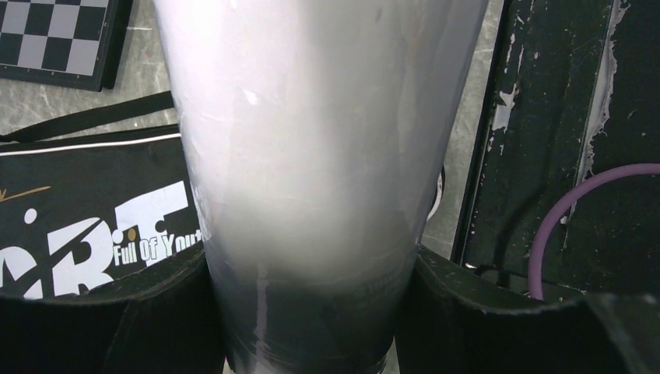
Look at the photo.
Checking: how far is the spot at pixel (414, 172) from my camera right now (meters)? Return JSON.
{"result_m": 0.067}

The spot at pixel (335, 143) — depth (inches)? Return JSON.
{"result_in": 2.3}

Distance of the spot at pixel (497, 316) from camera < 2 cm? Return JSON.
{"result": false}

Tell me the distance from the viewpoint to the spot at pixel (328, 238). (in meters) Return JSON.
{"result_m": 0.067}

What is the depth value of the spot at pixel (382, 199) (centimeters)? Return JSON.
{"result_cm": 6.6}

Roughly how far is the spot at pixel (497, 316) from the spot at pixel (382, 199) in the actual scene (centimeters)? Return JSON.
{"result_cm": 2.8}

